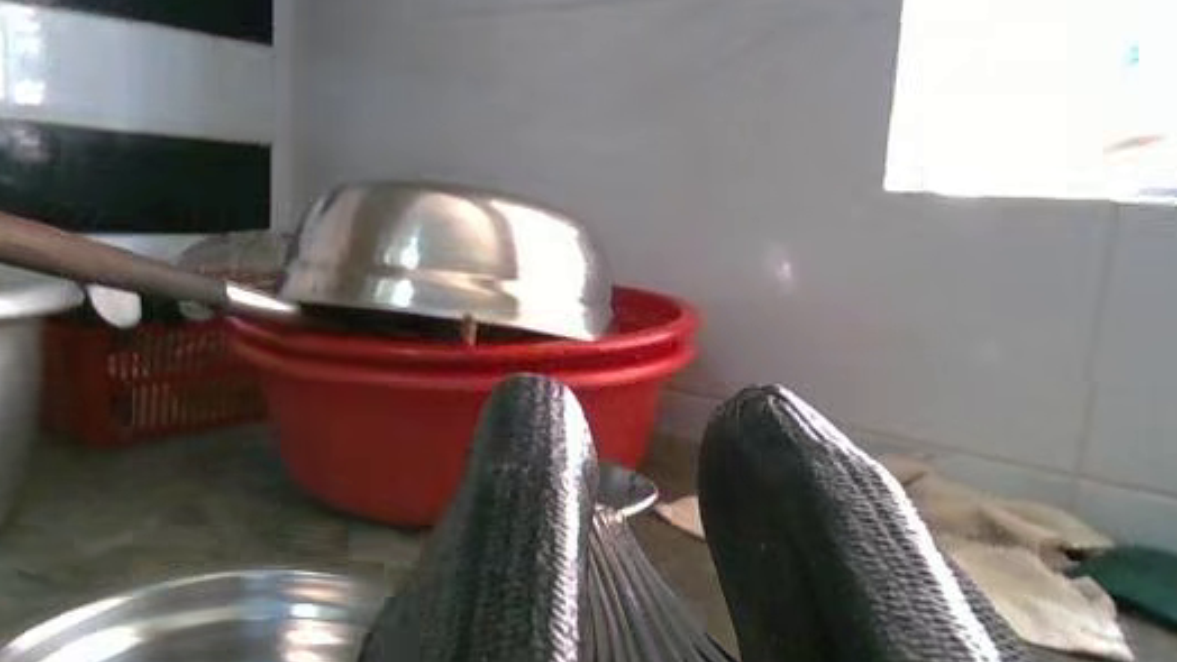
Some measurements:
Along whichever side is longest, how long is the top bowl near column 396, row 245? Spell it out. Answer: one hundred seventy-seven millimetres
